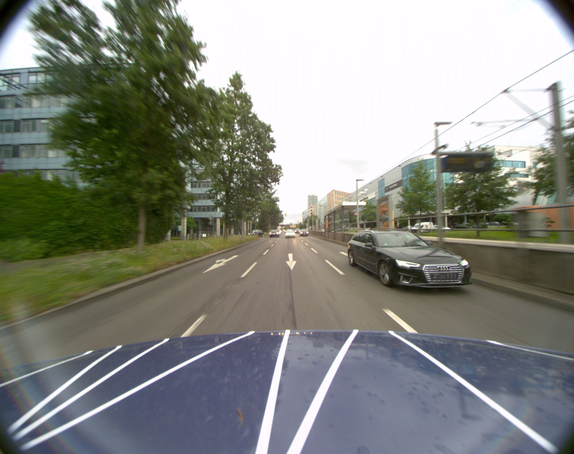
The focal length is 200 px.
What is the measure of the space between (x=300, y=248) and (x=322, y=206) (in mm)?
17867

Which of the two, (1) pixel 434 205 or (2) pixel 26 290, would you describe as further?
(1) pixel 434 205

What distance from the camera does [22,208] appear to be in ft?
34.3

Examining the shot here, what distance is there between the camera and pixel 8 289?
16.1 ft

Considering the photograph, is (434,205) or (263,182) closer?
(263,182)

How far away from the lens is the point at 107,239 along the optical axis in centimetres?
1362

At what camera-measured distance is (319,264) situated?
30.7 feet

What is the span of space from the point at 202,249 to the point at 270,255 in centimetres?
409

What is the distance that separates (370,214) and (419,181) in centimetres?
2056

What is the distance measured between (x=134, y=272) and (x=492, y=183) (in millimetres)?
34478

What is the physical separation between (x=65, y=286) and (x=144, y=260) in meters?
2.87

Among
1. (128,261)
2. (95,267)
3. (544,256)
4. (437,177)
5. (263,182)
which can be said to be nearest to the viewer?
(544,256)

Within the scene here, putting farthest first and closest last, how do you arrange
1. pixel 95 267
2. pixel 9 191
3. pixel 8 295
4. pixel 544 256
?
pixel 9 191, pixel 95 267, pixel 544 256, pixel 8 295

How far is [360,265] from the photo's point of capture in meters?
6.89

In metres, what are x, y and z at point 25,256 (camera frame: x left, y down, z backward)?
(12.43, 1.26, -9.53)

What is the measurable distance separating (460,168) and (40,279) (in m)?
12.9

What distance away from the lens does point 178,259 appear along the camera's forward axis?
9.81m

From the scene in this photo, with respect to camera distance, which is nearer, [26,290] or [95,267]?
[26,290]

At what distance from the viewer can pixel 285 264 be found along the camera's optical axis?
947 centimetres

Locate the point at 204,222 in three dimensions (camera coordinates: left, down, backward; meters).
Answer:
(24.65, -1.96, -59.43)

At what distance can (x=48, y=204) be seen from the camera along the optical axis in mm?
11241

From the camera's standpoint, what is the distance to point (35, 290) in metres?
4.94

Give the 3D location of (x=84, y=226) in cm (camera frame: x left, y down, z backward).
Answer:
(1250, -20, -1240)
